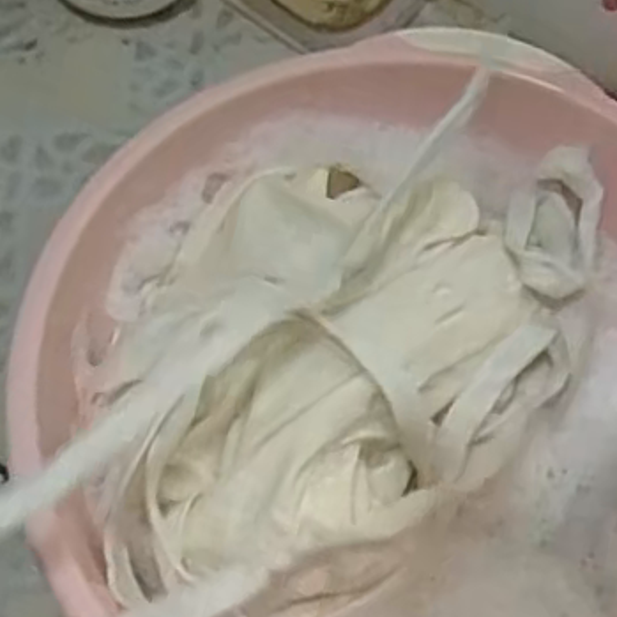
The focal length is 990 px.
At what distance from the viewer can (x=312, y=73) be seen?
44.7 cm

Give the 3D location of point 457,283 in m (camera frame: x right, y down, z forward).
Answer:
(0.063, -0.010, 0.416)

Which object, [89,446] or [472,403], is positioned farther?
[472,403]

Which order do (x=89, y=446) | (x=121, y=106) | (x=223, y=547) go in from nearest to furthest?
(x=89, y=446) < (x=223, y=547) < (x=121, y=106)

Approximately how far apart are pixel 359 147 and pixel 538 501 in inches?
7.24

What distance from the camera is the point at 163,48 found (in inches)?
24.61

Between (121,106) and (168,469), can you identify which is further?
(121,106)

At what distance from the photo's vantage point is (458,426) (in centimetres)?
40.6

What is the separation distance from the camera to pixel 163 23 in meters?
0.630

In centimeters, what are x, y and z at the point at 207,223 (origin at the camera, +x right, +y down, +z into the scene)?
(-4.6, -3.8, 45.2)

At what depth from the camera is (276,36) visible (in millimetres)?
633

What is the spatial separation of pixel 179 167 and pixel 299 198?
58 millimetres

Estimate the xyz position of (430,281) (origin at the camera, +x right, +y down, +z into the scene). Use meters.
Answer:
(0.051, -0.011, 0.414)

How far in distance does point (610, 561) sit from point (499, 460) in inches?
3.28

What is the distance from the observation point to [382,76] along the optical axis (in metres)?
0.452

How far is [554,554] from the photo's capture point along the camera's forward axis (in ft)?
1.452

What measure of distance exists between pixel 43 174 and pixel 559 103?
296 mm

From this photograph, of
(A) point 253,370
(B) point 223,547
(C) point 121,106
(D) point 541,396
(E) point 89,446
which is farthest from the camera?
(C) point 121,106

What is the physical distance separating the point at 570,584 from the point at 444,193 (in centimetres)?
18.2

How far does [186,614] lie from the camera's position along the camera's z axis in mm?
308

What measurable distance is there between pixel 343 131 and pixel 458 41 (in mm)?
66

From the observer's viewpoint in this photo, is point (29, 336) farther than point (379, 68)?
No

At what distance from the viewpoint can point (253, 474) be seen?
1.207 feet
